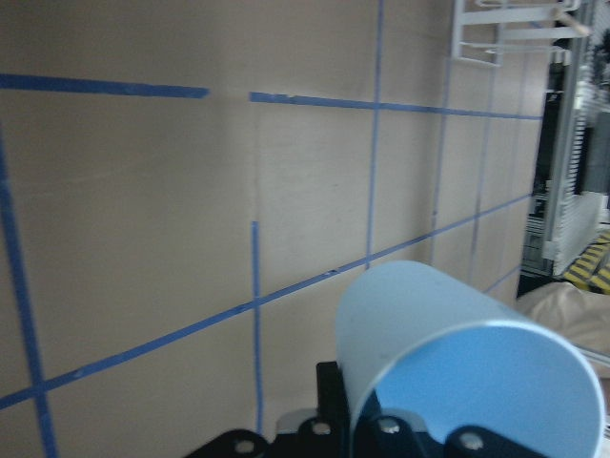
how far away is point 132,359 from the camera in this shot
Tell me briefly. Around 16.7 inches.
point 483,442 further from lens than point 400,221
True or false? False.
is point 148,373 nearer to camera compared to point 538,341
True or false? False.
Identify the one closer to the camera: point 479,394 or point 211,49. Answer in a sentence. Pretty sure it's point 479,394.
